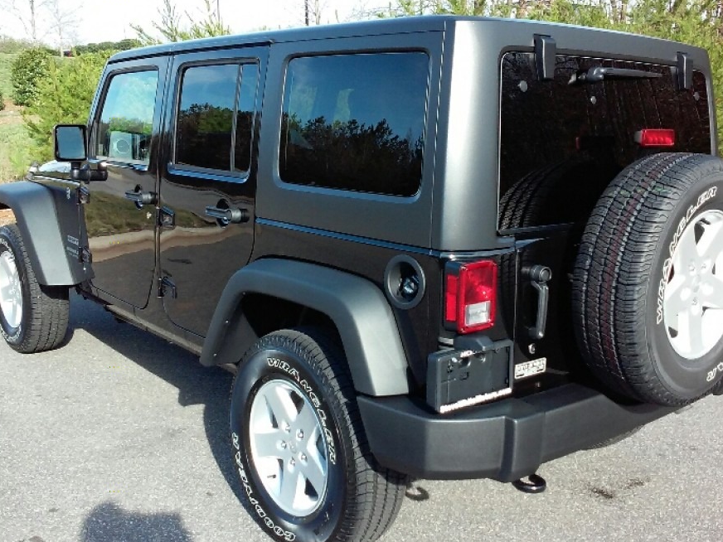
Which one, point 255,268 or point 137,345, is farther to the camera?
point 137,345

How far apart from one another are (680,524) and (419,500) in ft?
3.45

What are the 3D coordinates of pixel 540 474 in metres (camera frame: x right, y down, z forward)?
(0.82, 0.94, 3.61)

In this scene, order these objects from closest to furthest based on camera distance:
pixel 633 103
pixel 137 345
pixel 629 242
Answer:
pixel 629 242 < pixel 633 103 < pixel 137 345

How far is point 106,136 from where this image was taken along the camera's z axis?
4449 millimetres

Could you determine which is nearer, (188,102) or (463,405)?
(463,405)

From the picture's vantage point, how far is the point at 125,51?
171 inches

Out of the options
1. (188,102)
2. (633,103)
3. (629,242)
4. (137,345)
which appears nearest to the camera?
(629,242)

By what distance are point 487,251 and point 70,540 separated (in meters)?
1.97

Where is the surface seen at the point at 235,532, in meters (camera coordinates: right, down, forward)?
(-0.50, 1.03, 3.11)

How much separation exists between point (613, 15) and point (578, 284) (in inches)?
350

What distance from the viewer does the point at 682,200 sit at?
2.38m

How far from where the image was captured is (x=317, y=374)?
8.76 feet

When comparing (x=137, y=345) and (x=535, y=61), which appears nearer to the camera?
(x=535, y=61)

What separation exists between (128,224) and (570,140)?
93.2 inches

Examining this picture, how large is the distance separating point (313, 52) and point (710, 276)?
1.62m

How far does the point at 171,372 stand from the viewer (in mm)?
4964

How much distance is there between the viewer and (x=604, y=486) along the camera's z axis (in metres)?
3.50

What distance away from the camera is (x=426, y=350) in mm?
2475

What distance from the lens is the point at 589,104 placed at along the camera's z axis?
2723 mm

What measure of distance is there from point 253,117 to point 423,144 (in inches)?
38.4

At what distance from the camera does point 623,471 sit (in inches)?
143

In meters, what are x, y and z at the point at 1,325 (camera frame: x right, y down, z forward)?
(-2.49, 0.37, 5.45)
